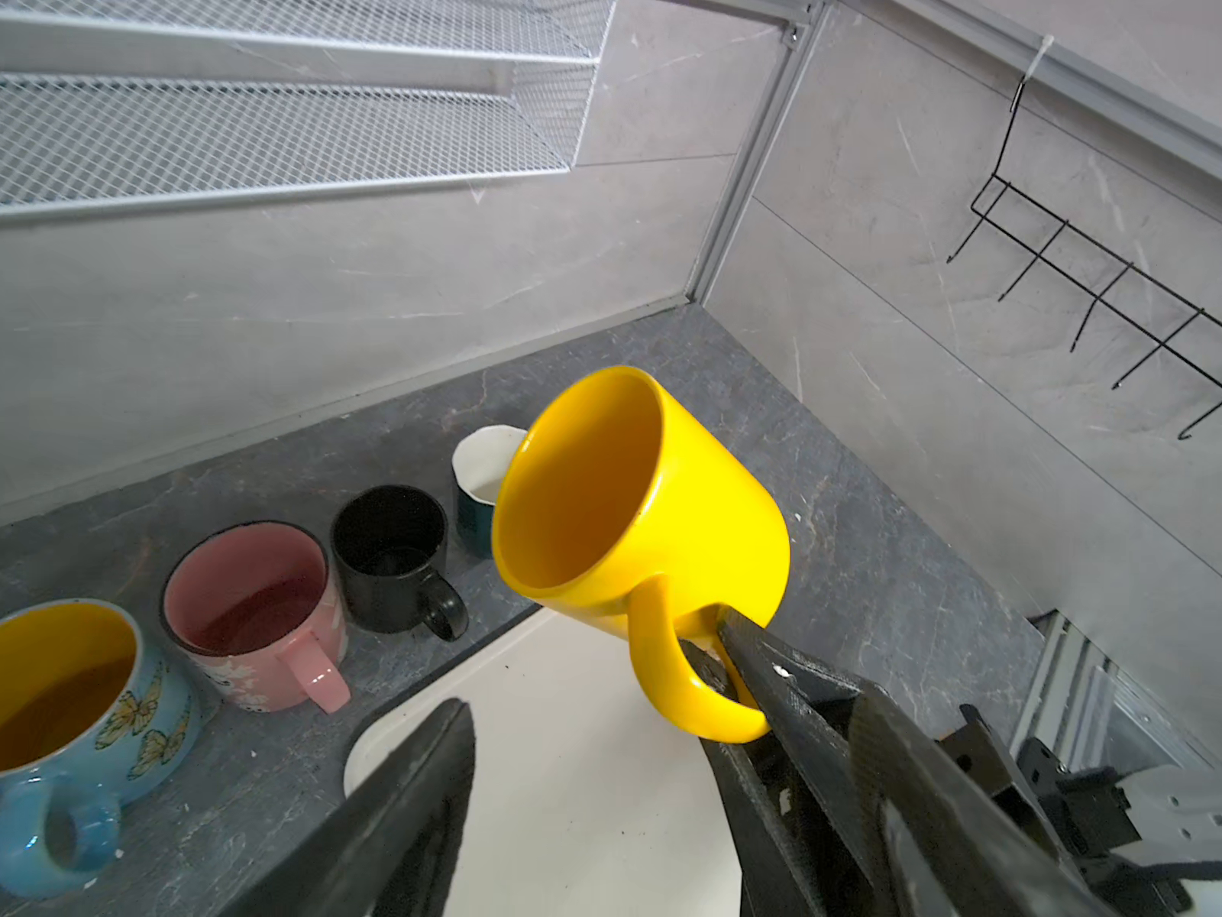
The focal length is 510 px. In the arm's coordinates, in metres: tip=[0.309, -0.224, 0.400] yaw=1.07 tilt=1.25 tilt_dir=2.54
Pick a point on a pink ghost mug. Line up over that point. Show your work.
Pink ghost mug: at (249, 603)
Going straight down, the gripper lands at: (508, 912)
Error right in the image: about -0.223 m
Error up in the image: about 0.157 m
Image right, in the arm's axes = (cos(yaw), sin(yaw)) = (cos(1.07), sin(1.07)) = (0.480, 0.877)
Image up, in the arm's axes = (-sin(yaw), cos(yaw)) = (-0.877, 0.480)
Move = error right * image right + error up * image up = -0.223 * (0.480, 0.877) + 0.157 * (-0.877, 0.480) = (-0.245, -0.120) m
New position = tip + move = (0.309, -0.224) + (-0.245, -0.120) = (0.064, -0.344) m
Length of the move = sqrt((-0.245)^2 + (-0.120)^2) = 0.273 m
Lined up already (within 0.02 m)? 0.273 >= 0.02, so no
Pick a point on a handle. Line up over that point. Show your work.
Handle: at (707, 714)
Going straight down, the gripper lands at: (508, 912)
Error right in the image: about 0.024 m
Error up in the image: about 0.017 m
Image right, in the arm's axes = (cos(yaw), sin(yaw)) = (cos(1.07), sin(1.07)) = (0.480, 0.877)
Image up, in the arm's axes = (-sin(yaw), cos(yaw)) = (-0.877, 0.480)
Move = error right * image right + error up * image up = 0.024 * (0.480, 0.877) + 0.017 * (-0.877, 0.480) = (-0.003, 0.029) m
New position = tip + move = (0.309, -0.224) + (-0.003, 0.029) = (0.306, -0.195) m
Length of the move = sqrt((-0.003)^2 + 0.029^2) = 0.029 m
Lined up already (within 0.02 m)? 0.029 >= 0.02, so no
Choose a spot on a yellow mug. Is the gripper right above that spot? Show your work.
Yellow mug: at (636, 526)
Going straight down, the gripper lands at: (508, 912)
Error right in the image: about -0.002 m
Error up in the image: about 0.054 m
Image right, in the arm's axes = (cos(yaw), sin(yaw)) = (cos(1.07), sin(1.07)) = (0.480, 0.877)
Image up, in the arm's axes = (-sin(yaw), cos(yaw)) = (-0.877, 0.480)
Move = error right * image right + error up * image up = -0.002 * (0.480, 0.877) + 0.054 * (-0.877, 0.480) = (-0.048, 0.024) m
New position = tip + move = (0.309, -0.224) + (-0.048, 0.024) = (0.261, -0.200) m
Length of the move = sqrt((-0.048)^2 + 0.024^2) = 0.054 m
Lined up (within 0.02 m)? 0.054 >= 0.02, so no
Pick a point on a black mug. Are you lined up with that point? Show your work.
Black mug: at (386, 536)
Going straight down, the gripper lands at: (508, 912)
Error right in the image: about -0.151 m
Error up in the image: about 0.226 m
Image right, in the arm's axes = (cos(yaw), sin(yaw)) = (cos(1.07), sin(1.07)) = (0.480, 0.877)
Image up, in the arm's axes = (-sin(yaw), cos(yaw)) = (-0.877, 0.480)
Move = error right * image right + error up * image up = -0.151 * (0.480, 0.877) + 0.226 * (-0.877, 0.480) = (-0.271, -0.024) m
New position = tip + move = (0.309, -0.224) + (-0.271, -0.024) = (0.038, -0.248) m
Length of the move = sqrt((-0.271)^2 + (-0.024)^2) = 0.272 m
Lined up (within 0.02 m)? 0.272 >= 0.02, so no
